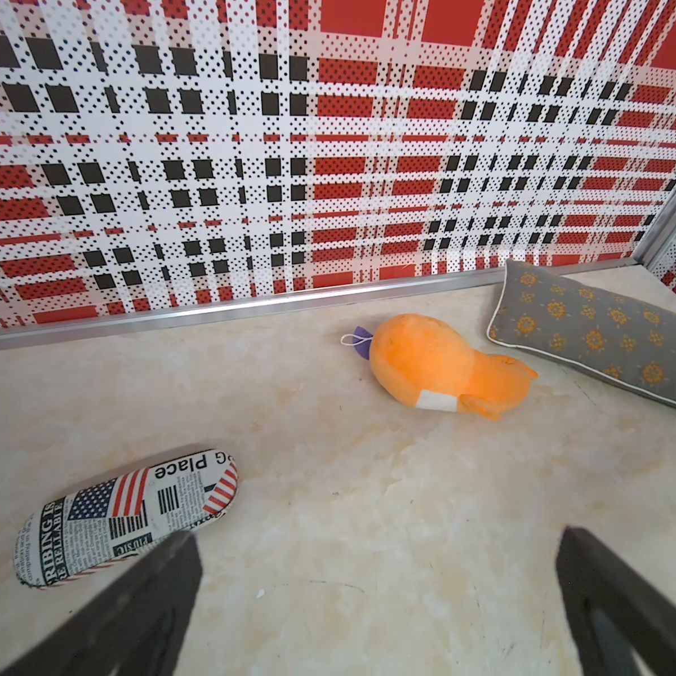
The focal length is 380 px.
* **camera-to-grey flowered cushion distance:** 51.9 cm
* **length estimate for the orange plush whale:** 18.2 cm
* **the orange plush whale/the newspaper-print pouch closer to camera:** The newspaper-print pouch
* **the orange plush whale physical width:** 8.3 cm
